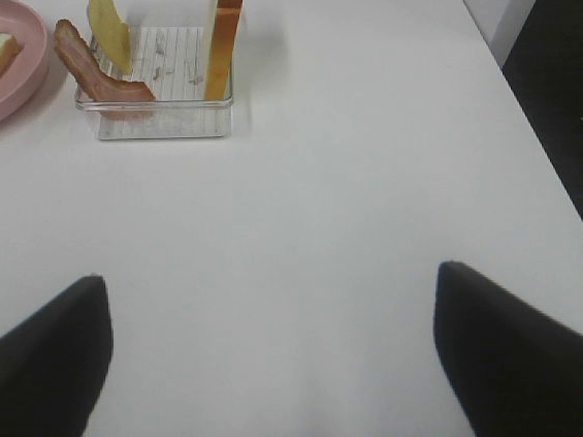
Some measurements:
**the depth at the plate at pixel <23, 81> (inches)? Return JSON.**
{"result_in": 18.5}

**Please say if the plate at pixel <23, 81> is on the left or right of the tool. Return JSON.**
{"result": "left"}

